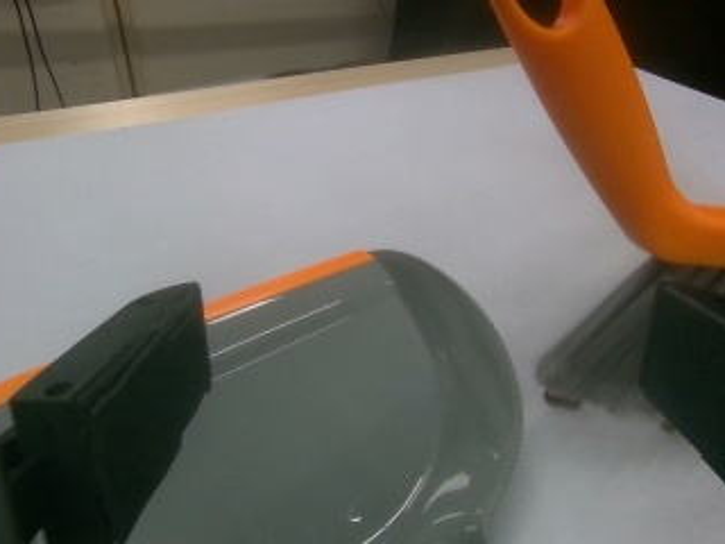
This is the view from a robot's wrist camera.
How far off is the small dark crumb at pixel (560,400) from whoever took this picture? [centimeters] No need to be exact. 21 cm
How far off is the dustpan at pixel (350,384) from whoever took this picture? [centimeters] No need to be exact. 20 cm
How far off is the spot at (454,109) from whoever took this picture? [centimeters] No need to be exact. 45 cm
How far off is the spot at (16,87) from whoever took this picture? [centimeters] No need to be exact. 116 cm
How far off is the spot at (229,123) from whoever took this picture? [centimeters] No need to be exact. 38 cm
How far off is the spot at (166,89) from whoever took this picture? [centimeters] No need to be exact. 141 cm
